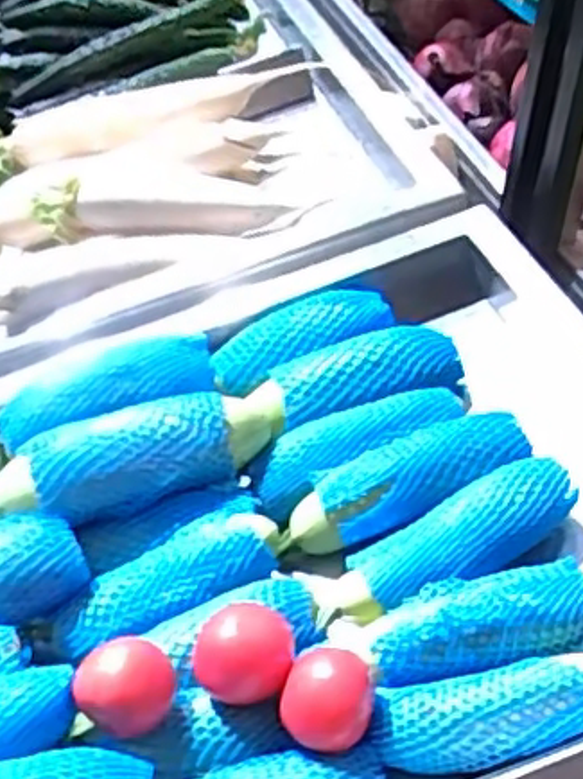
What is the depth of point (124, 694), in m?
0.651
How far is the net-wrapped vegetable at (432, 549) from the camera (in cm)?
76.8
